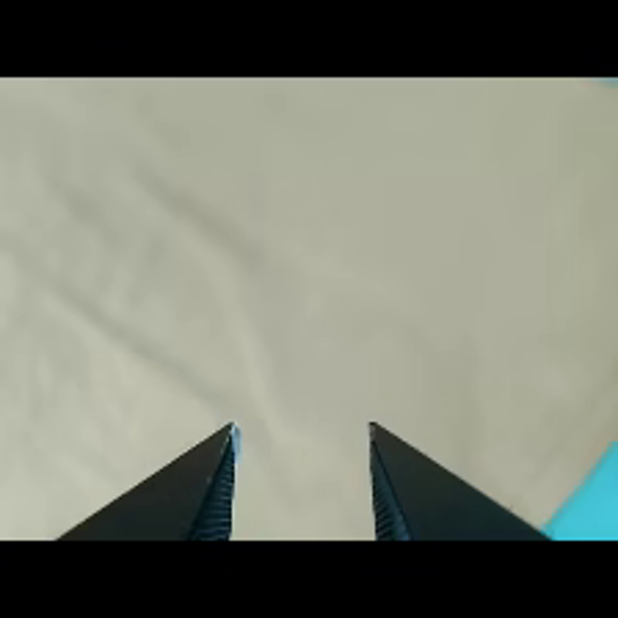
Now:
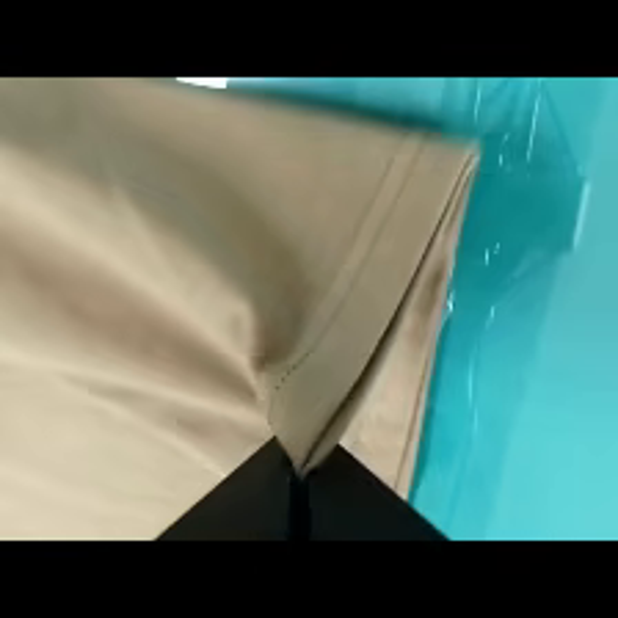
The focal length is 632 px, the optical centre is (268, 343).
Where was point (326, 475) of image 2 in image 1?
on the gripper
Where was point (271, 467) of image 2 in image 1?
on the gripper
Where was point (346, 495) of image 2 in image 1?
on the gripper
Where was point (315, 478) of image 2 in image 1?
on the gripper
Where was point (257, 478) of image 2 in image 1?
on the gripper
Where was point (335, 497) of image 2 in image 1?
on the gripper
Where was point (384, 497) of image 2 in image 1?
on the gripper
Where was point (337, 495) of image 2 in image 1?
on the gripper
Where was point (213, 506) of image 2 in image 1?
on the gripper
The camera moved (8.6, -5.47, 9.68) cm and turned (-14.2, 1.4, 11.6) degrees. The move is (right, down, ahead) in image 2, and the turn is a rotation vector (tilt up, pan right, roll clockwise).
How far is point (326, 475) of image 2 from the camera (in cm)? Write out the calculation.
Same point in image 1: it moves with the camera, so can't triangulate
Depth by eye ≈ 13.5 cm
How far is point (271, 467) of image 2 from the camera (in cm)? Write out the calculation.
Same point in image 1: it moves with the camera, so can't triangulate
Depth by eye ≈ 13.6 cm
